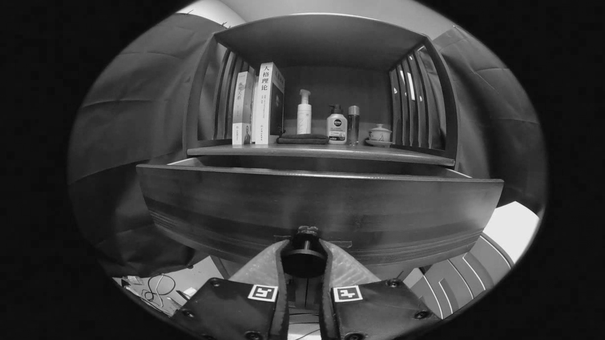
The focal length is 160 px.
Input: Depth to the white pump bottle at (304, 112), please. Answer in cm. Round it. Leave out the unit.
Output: 49
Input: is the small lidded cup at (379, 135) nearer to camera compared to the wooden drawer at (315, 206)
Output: No.
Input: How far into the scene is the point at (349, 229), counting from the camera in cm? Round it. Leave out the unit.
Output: 14
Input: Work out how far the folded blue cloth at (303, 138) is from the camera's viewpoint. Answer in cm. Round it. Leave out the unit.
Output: 44
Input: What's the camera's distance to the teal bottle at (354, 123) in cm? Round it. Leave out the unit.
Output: 48
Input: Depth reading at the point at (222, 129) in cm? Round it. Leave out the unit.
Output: 43
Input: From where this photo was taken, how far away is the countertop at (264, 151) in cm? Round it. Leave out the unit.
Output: 28
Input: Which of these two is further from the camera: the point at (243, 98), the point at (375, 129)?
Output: point at (375, 129)
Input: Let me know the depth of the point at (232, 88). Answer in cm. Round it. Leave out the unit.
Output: 42
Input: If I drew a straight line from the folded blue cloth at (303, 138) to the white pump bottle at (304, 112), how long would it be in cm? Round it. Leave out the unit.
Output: 11
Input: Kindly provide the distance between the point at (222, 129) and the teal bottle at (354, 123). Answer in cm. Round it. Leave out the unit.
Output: 40
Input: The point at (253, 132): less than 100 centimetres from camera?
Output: Yes.
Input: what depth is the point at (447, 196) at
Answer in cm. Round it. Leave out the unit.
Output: 12
